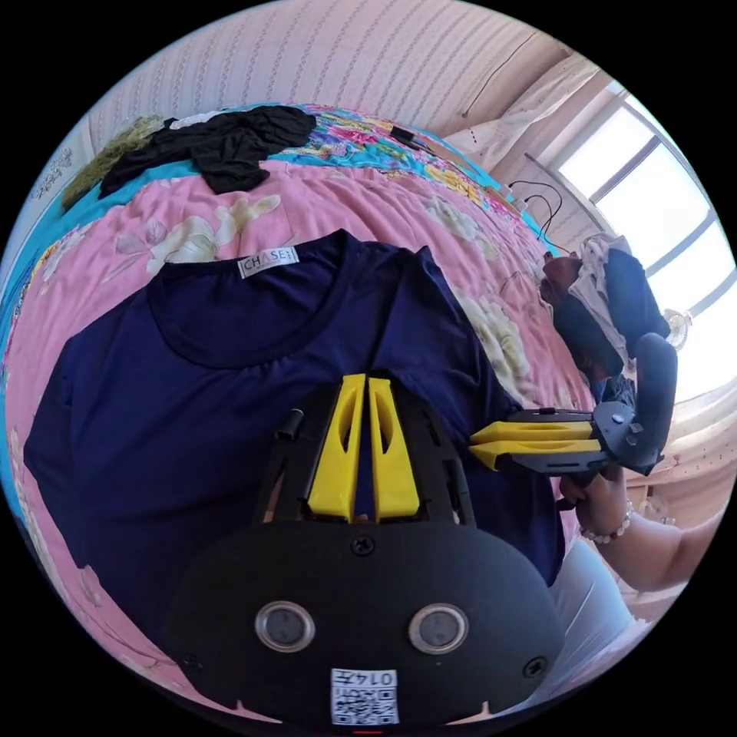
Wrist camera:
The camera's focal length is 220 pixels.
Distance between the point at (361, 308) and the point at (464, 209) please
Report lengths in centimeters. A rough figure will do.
42 cm
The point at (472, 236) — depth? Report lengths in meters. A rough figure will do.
0.32 m
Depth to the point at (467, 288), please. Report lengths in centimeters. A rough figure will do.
27 cm
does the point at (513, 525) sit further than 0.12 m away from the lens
yes
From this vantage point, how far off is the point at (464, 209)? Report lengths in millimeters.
377 mm
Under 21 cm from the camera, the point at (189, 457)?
yes
